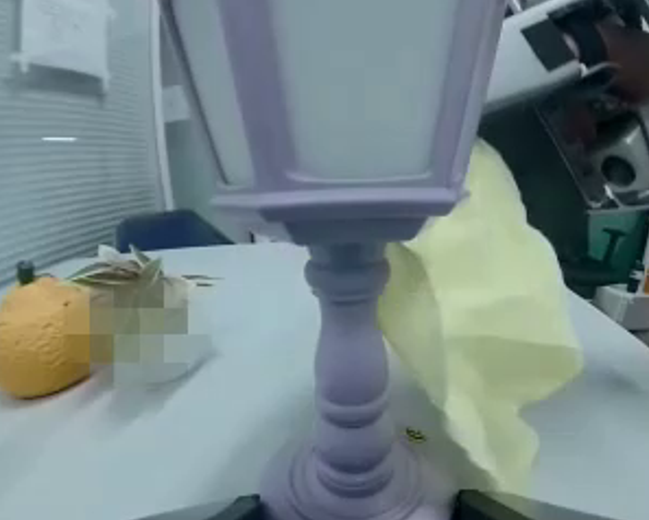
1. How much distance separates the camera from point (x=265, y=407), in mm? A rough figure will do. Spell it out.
one hundred sixty-five millimetres
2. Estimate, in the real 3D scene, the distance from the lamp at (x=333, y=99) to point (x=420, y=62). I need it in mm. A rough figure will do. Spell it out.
thirteen millimetres
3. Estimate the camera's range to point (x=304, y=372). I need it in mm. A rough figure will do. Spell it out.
one hundred ninety-seven millimetres
